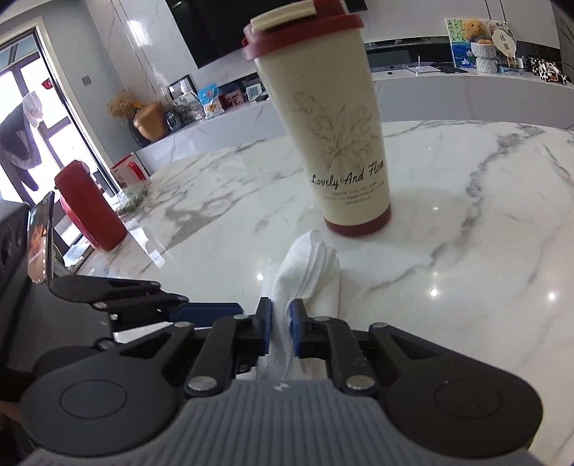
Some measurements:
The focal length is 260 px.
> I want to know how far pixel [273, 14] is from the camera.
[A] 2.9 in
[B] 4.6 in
[B]
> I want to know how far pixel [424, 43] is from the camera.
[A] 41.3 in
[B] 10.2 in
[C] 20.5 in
[A]
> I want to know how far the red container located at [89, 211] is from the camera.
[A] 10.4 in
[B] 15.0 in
[B]
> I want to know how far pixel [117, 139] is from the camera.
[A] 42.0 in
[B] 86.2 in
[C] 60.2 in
[B]
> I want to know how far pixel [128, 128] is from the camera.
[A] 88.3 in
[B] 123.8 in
[A]
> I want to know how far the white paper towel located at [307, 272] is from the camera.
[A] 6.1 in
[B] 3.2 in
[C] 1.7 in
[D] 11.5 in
[A]
